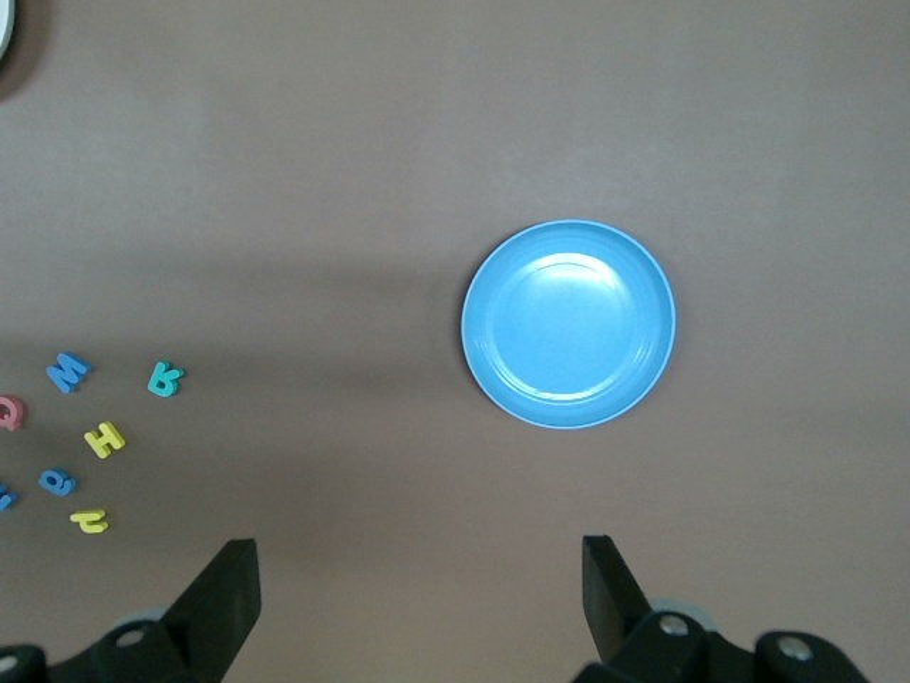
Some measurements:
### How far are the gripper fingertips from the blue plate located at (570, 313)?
0.391 meters

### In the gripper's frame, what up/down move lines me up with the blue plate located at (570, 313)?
up 0.046 meters

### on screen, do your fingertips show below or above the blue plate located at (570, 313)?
below

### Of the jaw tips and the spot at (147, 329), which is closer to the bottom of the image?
the jaw tips

